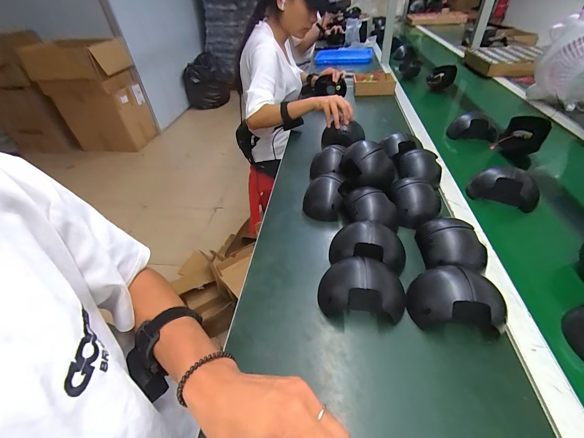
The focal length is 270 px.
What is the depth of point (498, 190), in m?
0.55
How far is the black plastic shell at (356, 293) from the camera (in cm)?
41.2
